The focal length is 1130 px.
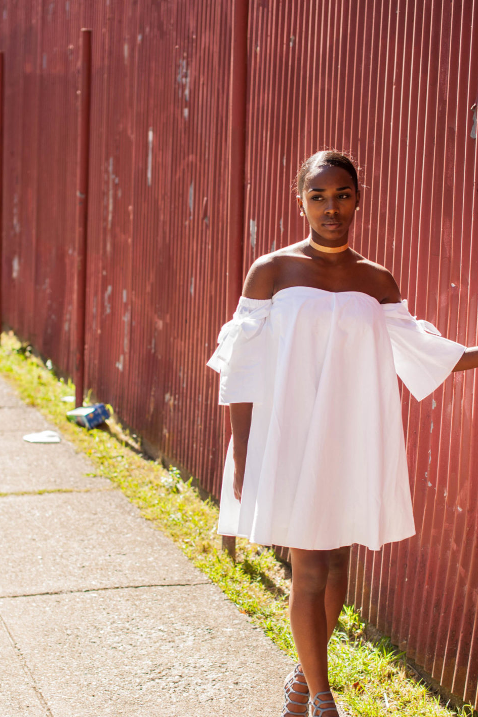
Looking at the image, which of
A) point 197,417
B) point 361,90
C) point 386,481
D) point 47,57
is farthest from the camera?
point 47,57

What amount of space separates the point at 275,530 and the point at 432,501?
2.56 ft

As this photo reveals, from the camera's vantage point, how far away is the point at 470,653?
3.48 meters

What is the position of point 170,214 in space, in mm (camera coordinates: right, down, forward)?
(-380, -806, 6335)

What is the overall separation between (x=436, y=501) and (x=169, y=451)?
2.88 metres

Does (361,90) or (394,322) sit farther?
(361,90)

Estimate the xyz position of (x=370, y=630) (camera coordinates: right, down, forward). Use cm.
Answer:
(49, 100, 416)

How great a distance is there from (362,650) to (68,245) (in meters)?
5.17

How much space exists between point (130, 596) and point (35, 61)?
599 centimetres

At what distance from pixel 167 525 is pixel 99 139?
10.4 ft

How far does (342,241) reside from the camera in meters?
3.28

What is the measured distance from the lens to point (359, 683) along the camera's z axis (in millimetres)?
3751

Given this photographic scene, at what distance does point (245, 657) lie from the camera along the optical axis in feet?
13.0

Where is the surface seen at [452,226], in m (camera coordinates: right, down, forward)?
(0.68, -0.42, 3.60)

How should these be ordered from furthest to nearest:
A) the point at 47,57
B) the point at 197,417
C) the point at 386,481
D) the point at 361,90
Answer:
1. the point at 47,57
2. the point at 197,417
3. the point at 361,90
4. the point at 386,481

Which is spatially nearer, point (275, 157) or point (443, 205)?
point (443, 205)

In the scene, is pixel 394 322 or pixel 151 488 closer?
pixel 394 322

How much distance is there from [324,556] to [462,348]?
72 cm

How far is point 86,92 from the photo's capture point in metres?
7.46

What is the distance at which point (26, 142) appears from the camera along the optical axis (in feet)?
31.6

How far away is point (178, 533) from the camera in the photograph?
532cm

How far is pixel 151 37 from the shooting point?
260 inches

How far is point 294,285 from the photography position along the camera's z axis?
325 cm
